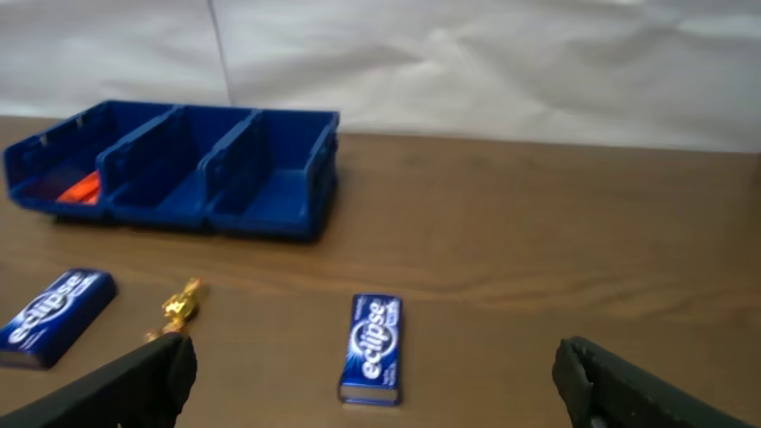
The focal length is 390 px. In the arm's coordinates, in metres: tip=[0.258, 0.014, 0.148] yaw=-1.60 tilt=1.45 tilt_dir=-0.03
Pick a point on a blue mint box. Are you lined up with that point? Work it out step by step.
Blue mint box: pixel (45, 327)
Where the gripper would land if lowered straight down: below the image
Gap right in the image ~ -0.231 m
Gap up in the image ~ 0.107 m
Image right, in the arm's axes = (cos(yaw), sin(yaw)) = (cos(-1.60), sin(-1.60)) = (-0.029, -1.000)
Image up, in the arm's axes = (-sin(yaw), cos(yaw)) = (1.000, -0.029)
Move = gap right * image right + gap up * image up = -0.231 * (-0.029, -1.000) + 0.107 * (1.000, -0.029) = (0.114, 0.228) m
New position = tip + move = (0.258, 0.014) + (0.114, 0.228) = (0.372, 0.242) m
Length of the move = sqrt(0.114**2 + 0.228**2) = 0.255 m
Lined up (within 0.02 m)? 0.255 >= 0.02, so no
